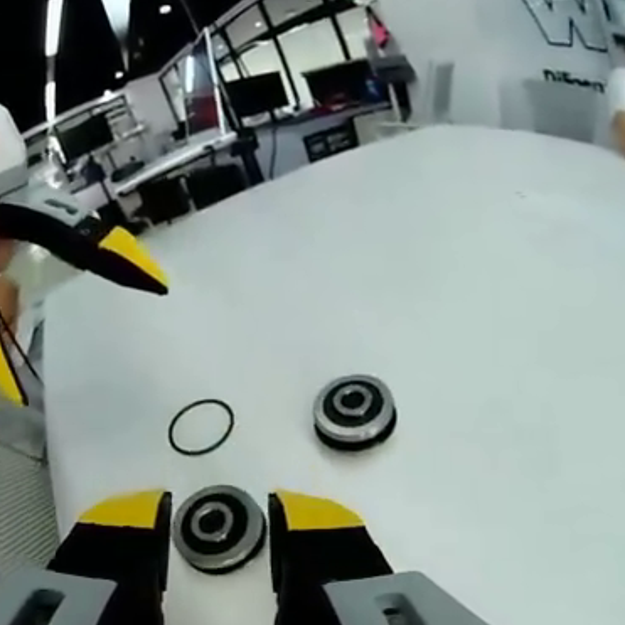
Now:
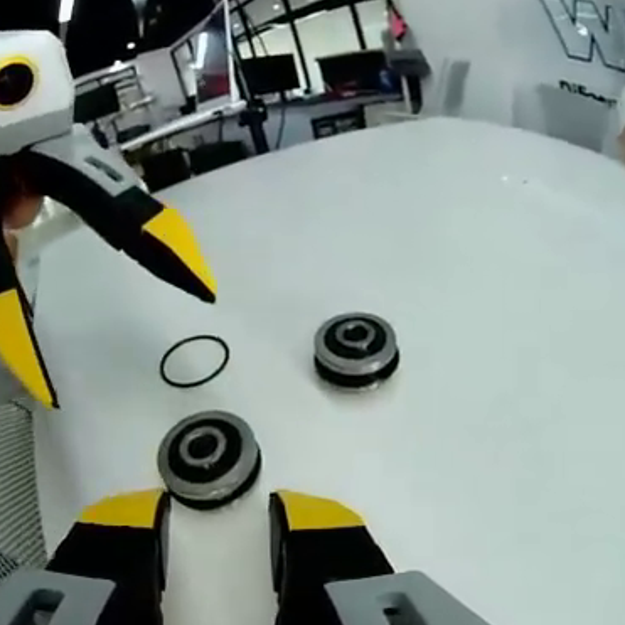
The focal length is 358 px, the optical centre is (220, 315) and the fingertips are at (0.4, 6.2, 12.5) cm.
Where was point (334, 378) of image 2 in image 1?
[334, 444]
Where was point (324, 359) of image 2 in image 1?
[323, 428]
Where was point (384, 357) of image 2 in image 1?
[382, 421]
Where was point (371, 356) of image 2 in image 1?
[369, 422]
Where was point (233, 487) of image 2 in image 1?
[241, 557]
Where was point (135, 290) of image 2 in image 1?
[139, 346]
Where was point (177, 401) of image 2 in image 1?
[185, 467]
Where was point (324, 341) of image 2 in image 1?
[323, 408]
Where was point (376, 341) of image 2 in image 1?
[373, 406]
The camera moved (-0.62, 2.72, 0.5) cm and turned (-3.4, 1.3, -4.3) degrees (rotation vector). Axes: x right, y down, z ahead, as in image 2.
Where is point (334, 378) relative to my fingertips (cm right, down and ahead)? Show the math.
Same point in image 1: (334, 444)
Lens distortion: too large to triangulate
Estimated depth ≈ 16.0 cm
Right of the camera ≈ 5.3 cm
Down from the camera ≈ 2.9 cm
From the fingertips = (right, down, depth) - fingertips = (5.3, 2.9, 16.0) - (0.4, 6.2, 12.5) = (4.9, -3.3, 3.5) cm
If I closed now, would that point be between the fingertips? no
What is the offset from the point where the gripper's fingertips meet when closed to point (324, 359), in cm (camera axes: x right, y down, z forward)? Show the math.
Same point in image 1: (323, 428)
Lens distortion: too large to triangulate
Estimated depth ≈ 16.2 cm
Right of the camera ≈ 4.9 cm
Down from the camera ≈ 2.1 cm
From the fingertips = (right, down, depth) - fingertips = (4.9, 2.1, 16.2) - (0.4, 6.2, 12.5) = (4.5, -4.1, 3.7) cm
If I closed now, would that point be between the fingertips? no
